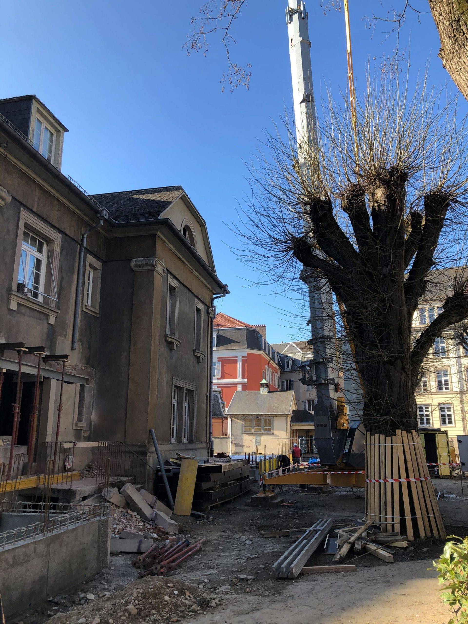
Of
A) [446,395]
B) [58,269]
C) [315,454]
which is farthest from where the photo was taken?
[446,395]

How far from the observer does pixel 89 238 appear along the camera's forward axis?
13.7 metres

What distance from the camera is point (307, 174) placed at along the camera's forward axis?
31.1 ft

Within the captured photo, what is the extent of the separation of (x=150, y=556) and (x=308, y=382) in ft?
29.5

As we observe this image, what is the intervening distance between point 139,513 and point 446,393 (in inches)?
1511

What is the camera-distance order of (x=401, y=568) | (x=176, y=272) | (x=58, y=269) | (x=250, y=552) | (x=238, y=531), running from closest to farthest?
1. (x=401, y=568)
2. (x=250, y=552)
3. (x=238, y=531)
4. (x=58, y=269)
5. (x=176, y=272)

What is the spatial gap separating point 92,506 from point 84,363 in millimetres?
6061

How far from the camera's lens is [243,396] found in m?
44.4

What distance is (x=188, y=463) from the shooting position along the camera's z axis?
1196 cm

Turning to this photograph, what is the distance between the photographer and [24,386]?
1155 cm

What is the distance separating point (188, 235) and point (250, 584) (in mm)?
13910

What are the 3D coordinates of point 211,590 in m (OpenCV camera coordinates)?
(-0.27, 3.44, 5.98)

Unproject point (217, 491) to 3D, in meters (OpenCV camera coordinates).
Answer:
(-0.46, 4.91, 13.27)

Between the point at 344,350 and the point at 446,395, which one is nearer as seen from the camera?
the point at 344,350

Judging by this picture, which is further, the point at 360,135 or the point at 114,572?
the point at 360,135

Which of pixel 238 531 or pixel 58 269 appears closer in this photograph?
pixel 238 531

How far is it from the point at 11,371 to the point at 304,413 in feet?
132

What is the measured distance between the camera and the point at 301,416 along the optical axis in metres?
46.5

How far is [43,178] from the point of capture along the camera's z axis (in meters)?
11.5

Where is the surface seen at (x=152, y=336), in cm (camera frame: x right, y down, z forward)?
(-232, 68, 1377)

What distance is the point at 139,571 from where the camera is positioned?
6898mm

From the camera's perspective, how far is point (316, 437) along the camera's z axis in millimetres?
14648

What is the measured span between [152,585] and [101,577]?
163 centimetres
